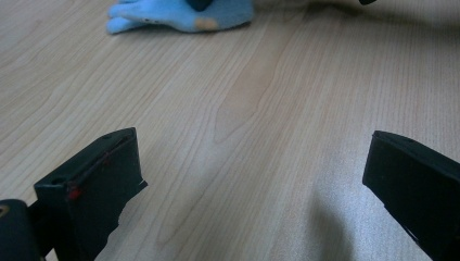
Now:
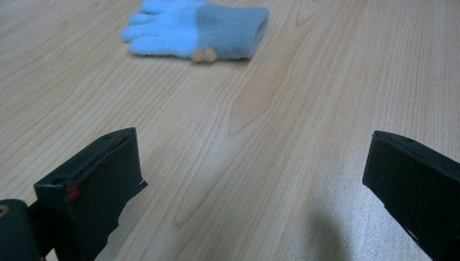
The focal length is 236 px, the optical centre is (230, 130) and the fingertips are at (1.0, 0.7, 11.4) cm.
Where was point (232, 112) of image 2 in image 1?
[218, 118]
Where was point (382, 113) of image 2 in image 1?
[373, 115]
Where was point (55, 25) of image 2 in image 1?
[28, 25]
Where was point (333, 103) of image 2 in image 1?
[323, 105]
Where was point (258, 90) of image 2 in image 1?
[245, 93]
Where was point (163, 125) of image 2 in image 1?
[145, 134]
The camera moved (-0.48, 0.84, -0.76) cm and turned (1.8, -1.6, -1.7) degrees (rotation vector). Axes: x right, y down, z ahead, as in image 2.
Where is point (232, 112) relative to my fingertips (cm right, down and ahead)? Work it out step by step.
Match in image 1: (218, 118)
Lens distortion: small
Corrected for the turn = (218, 118) rotated by (-1.8, 1.6, 1.7) degrees = (225, 125)
Parallax in y = 125 - 112 = 13 px
Pixels from centre = 125 - 130 = -5 px
Depth = (focal length * move down - pixels from centre * move ahead) / parallax = (236 * 0.84 - (-5) * (-0.76)) / 13 = (198.24 - 3.8) / 13 = 194.44 / 13 = 15.0 cm
Right of the camera = (x - centre x) * depth / focal length = (232 - 230) * 15.0 / 236 = 0.1 cm
Down from the camera = (y - centre y) * depth / focal length = (112 - 130) * 15.0 / 236 = -1.1 cm
Offset = (right, down, depth) - fingertips = (0.1, -1.1, 15.0) - (1.0, 0.7, 11.4) = (-0.9, -1.8, 3.6) cm
Between the fingers? no
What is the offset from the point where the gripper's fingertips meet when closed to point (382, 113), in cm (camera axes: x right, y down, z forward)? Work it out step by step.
Match in image 1: (373, 115)
Lens distortion: small
Corrected for the turn = (373, 115) rotated by (-1.8, 1.6, 1.7) degrees = (382, 127)
Parallax in y = 127 - 113 = 14 px
Pixels from centre = 127 - 130 = -3 px
Depth = (focal length * move down - pixels from centre * move ahead) / parallax = (236 * 0.84 - (-3) * (-0.76)) / 14 = (198.24 - 2.28) / 14 = 195.96 / 14 = 14.0 cm
Right of the camera = (x - centre x) * depth / focal length = (382 - 230) * 14.0 / 236 = 9.0 cm
Down from the camera = (y - centre y) * depth / focal length = (113 - 130) * 14.0 / 236 = -1.0 cm
Offset = (right, down, depth) - fingertips = (9.0, -1.0, 14.0) - (1.0, 0.7, 11.4) = (8.0, -1.7, 2.6) cm
Between the fingers? no
